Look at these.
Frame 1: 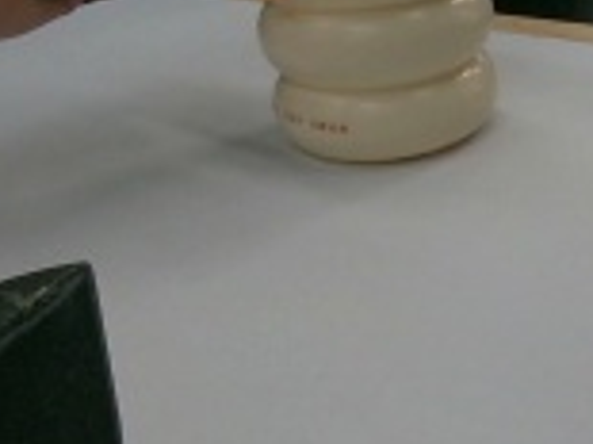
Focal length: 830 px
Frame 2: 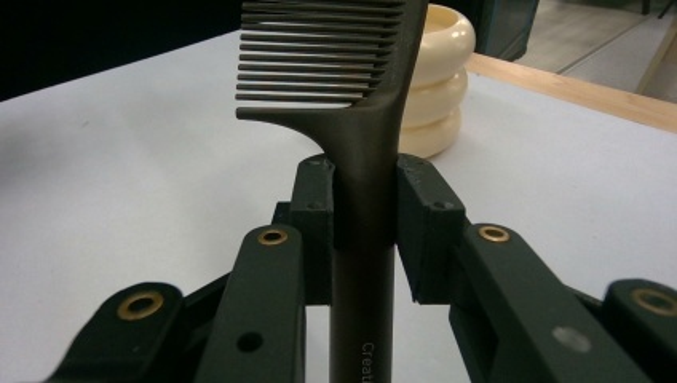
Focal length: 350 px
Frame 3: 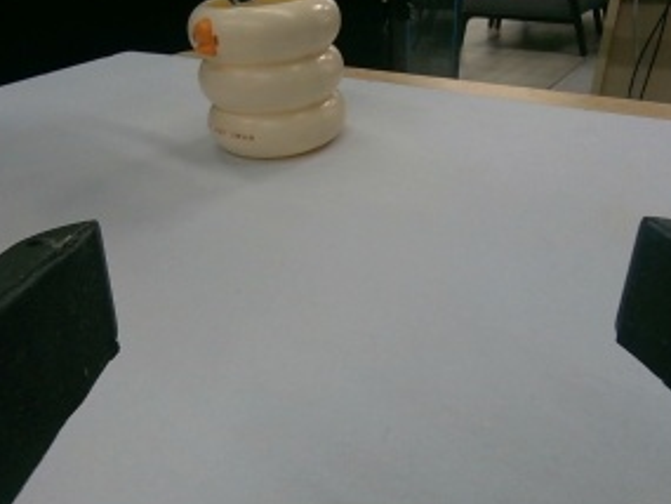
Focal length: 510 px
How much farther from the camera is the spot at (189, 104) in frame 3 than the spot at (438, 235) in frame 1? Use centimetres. 18.1 cm
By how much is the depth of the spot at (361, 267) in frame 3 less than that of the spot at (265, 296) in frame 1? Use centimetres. 3.9 cm
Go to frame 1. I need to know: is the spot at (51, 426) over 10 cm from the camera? no
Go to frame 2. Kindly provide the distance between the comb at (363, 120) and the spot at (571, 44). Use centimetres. 274.0 cm
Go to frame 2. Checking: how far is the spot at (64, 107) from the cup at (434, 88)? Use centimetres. 43.5 cm
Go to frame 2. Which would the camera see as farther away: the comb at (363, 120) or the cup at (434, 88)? the cup
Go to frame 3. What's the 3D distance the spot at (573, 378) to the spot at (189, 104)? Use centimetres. 41.9 cm
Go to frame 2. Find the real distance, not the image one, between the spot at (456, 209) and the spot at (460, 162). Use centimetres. 22.5 cm
